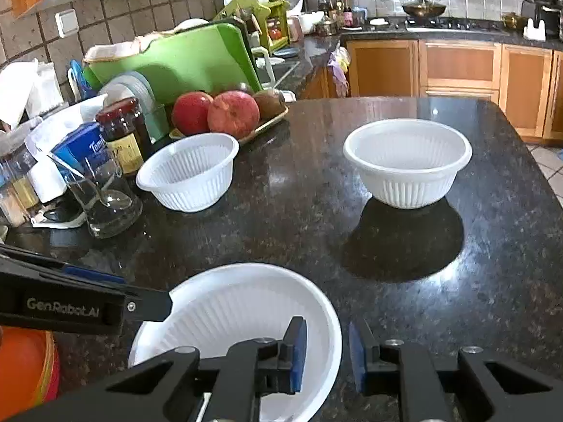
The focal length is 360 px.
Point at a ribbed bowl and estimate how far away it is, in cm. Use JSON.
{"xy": [389, 156], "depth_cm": 40.3}
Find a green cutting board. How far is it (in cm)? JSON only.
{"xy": [209, 58], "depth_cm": 62.0}
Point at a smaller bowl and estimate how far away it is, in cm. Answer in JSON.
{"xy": [179, 165], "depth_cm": 44.4}
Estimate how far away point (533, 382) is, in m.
0.067
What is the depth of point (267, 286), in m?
0.201
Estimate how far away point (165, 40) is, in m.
0.577
